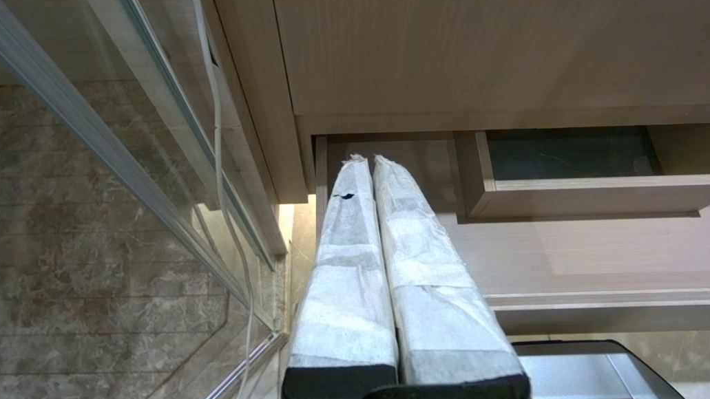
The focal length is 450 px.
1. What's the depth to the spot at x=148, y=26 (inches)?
12.2in
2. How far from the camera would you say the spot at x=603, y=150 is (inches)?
35.0in
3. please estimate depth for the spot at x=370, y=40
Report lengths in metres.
0.458m
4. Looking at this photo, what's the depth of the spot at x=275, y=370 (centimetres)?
86.8cm
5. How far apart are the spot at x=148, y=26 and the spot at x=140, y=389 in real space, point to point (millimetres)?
728mm
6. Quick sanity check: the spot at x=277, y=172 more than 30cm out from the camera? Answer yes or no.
Yes
